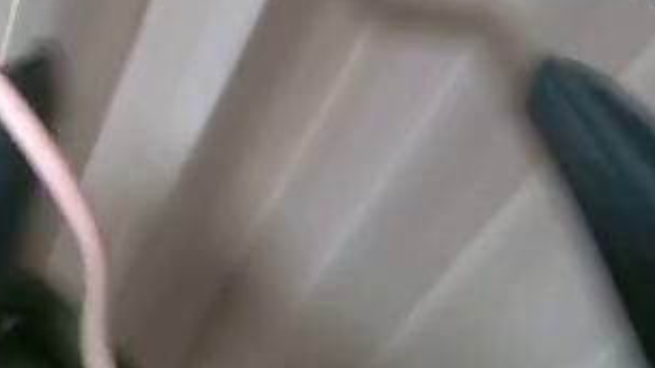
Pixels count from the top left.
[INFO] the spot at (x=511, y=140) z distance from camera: 52.4 cm
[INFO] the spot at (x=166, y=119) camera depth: 61.2 cm
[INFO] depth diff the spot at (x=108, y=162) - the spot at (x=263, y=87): 10.1 cm
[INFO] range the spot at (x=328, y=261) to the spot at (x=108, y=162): 23.1 cm
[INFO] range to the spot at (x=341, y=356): 71.5 cm
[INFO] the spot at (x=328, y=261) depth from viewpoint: 65.0 cm
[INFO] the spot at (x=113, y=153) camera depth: 66.0 cm
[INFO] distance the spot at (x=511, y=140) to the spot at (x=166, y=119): 29.0 cm
